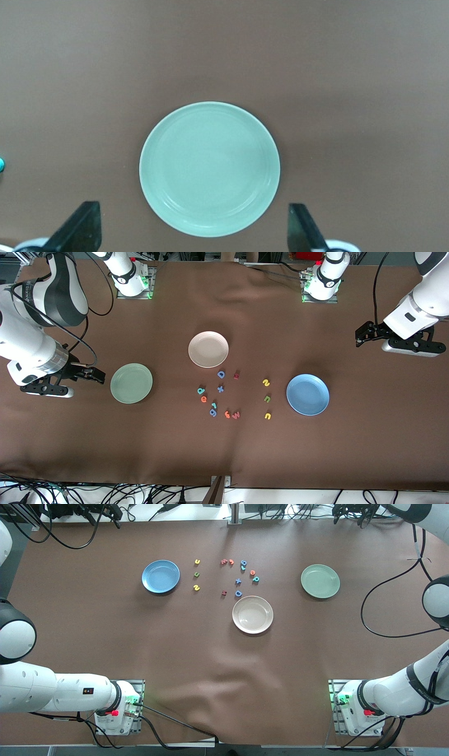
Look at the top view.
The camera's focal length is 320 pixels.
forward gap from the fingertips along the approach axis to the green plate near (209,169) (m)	0.30
